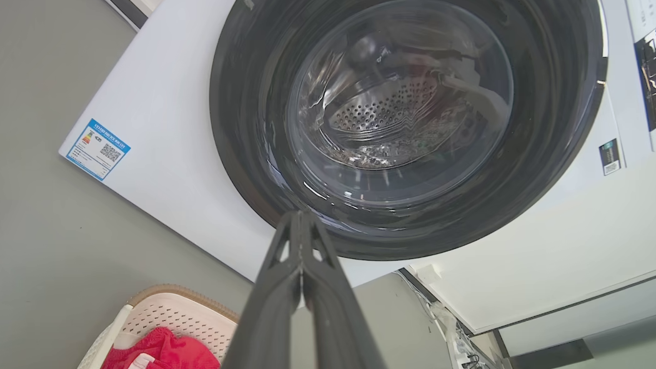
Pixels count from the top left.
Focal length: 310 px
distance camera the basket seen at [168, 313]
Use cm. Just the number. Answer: 40.9
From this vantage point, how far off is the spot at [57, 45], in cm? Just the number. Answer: 58.0
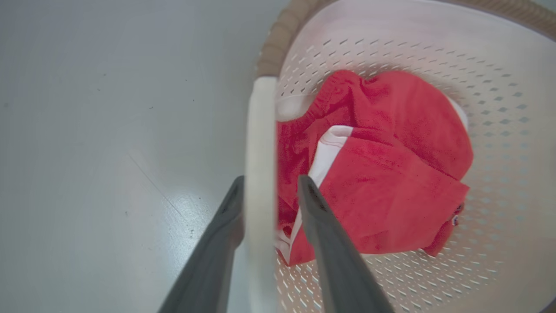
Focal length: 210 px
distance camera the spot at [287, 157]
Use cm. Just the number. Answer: 18.1
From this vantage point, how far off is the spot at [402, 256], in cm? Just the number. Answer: 20.8
